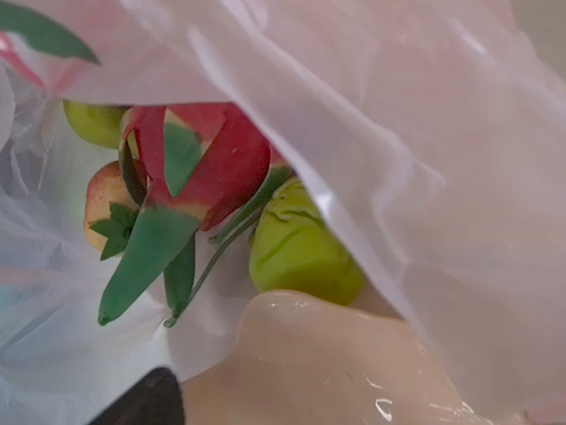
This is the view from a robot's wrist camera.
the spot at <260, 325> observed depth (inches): 9.7
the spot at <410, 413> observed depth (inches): 9.5
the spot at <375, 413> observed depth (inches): 10.1
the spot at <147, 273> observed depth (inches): 12.1
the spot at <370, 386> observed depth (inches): 9.9
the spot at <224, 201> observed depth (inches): 11.5
